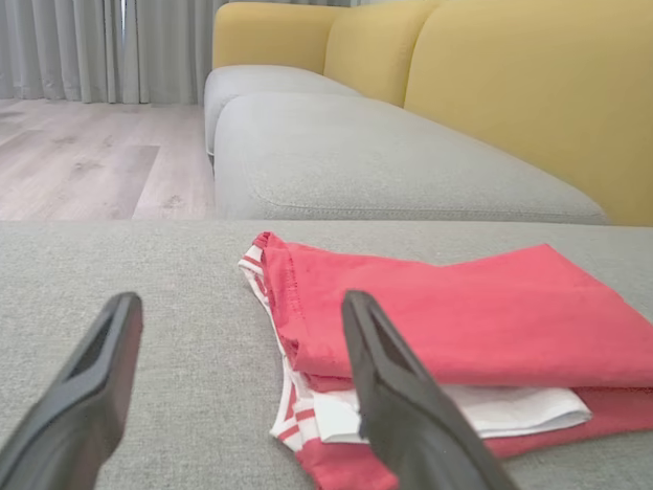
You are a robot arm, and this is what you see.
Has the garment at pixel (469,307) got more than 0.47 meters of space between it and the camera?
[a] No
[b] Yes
[a]
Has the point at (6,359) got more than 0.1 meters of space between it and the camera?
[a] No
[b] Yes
[b]
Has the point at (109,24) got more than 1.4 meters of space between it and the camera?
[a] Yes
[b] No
[a]
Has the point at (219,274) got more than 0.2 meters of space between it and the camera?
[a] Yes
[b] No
[a]
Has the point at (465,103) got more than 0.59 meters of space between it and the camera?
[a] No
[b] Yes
[b]
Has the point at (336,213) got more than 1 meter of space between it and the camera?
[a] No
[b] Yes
[a]
